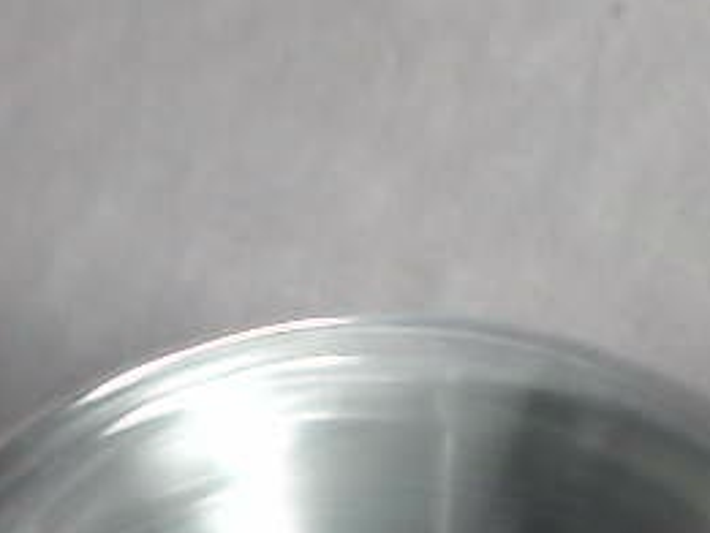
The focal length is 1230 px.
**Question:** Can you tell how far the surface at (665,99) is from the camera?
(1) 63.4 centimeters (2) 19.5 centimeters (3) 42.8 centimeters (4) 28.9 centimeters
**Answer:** (3) 42.8 centimeters

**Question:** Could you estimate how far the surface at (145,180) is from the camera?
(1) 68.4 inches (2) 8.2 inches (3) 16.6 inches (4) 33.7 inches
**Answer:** (3) 16.6 inches

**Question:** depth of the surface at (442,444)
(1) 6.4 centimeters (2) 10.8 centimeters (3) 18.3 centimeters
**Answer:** (3) 18.3 centimeters

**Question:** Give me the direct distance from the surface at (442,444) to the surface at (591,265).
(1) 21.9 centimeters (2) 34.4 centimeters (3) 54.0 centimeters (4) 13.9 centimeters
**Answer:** (1) 21.9 centimeters

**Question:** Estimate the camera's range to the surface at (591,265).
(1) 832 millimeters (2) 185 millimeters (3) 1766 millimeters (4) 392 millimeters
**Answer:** (4) 392 millimeters

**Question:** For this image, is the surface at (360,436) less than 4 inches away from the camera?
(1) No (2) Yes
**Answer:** (1) No

